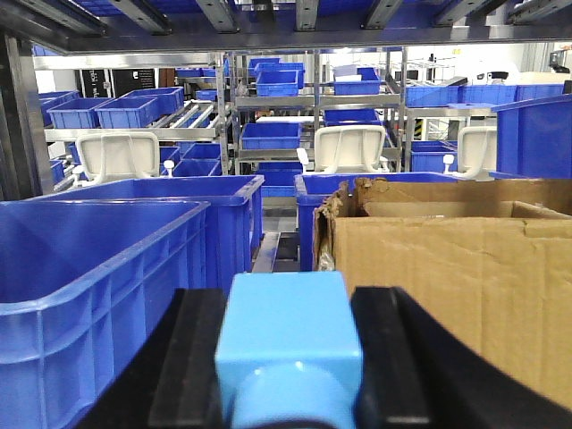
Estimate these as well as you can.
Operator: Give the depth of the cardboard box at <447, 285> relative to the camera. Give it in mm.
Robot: 321 mm
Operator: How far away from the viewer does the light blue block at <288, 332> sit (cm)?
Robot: 8.5 cm
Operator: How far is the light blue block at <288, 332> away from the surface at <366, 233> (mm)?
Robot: 247 mm
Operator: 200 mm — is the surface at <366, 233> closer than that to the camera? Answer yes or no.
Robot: No
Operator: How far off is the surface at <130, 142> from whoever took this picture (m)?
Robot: 2.284 m
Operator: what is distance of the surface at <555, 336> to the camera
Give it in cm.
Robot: 30.4 cm
